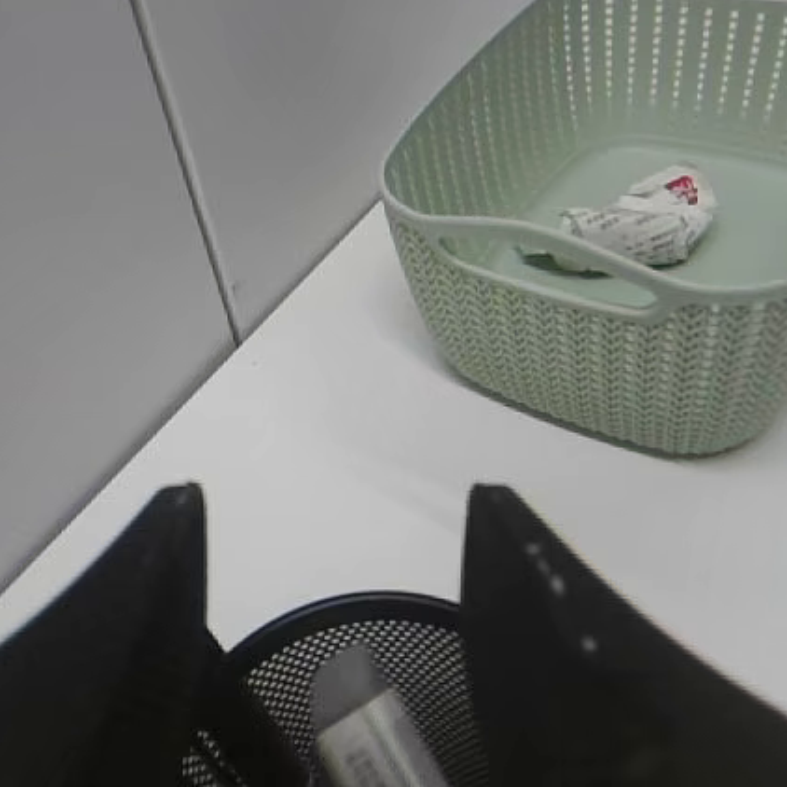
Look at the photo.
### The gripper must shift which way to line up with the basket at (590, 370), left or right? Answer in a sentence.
It's right for the basket at (590, 370).

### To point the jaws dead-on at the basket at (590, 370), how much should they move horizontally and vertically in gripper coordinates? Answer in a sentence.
In the end effector's frame, pointing the fingers straight at the basket at (590, 370) calls for a shift of 0.089 metres right and 0.054 metres down.

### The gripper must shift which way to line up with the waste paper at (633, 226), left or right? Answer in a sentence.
It's right for the waste paper at (633, 226).

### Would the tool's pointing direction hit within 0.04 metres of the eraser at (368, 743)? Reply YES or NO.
NO

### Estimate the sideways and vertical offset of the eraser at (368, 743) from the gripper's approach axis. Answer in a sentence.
The in-plane displacement from the gripper axis to the eraser at (368, 743) amounts to 0.009 metres right and 0.073 metres down.

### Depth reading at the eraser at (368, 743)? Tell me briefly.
Estimated at 0.185 metres.

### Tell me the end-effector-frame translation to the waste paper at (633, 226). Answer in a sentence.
Move the gripper 0.134 metres right, 0.034 metres down and 0.282 metres forward.

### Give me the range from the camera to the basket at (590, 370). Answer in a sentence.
The depth is 0.305 metres.

